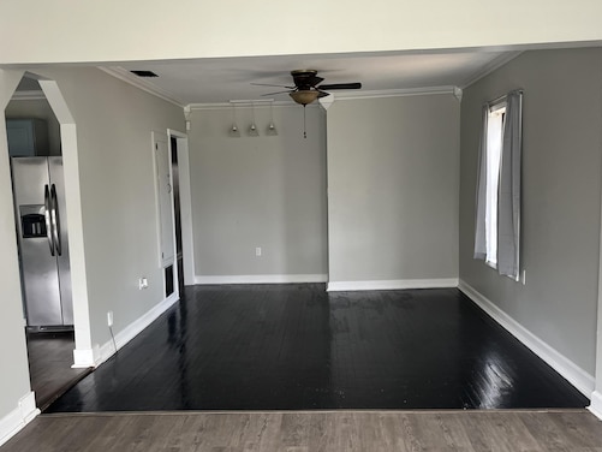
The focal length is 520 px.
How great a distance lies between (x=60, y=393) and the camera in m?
3.55

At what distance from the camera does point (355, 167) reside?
6.41m

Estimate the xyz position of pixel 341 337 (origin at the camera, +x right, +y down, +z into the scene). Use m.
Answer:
(0.37, 1.01, 4.67)

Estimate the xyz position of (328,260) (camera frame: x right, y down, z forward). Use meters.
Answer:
(0.35, 0.44, 6.63)

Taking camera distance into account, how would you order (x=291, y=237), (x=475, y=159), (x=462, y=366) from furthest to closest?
(x=291, y=237)
(x=475, y=159)
(x=462, y=366)

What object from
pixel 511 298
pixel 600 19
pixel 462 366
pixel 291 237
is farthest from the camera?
pixel 291 237

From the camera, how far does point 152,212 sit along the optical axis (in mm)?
5408

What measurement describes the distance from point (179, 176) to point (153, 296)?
2131 mm

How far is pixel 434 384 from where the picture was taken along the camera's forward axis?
3.57 metres

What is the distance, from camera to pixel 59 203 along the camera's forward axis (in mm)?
4777

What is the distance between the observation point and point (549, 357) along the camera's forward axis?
12.6 feet

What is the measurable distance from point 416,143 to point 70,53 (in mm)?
4410

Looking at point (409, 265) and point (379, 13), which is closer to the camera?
point (379, 13)

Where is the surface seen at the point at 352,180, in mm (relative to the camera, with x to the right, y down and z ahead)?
(638, -556, 6428)

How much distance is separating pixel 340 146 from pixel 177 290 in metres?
2.67

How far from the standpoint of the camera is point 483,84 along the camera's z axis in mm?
5351

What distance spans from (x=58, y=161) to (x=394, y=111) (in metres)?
3.81

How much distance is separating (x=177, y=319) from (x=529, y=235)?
352 cm

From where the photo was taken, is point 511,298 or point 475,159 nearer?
point 511,298

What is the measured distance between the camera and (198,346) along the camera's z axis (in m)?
4.51

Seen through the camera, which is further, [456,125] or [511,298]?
[456,125]

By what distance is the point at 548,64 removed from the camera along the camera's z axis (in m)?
3.76

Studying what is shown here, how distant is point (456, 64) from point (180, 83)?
270 centimetres
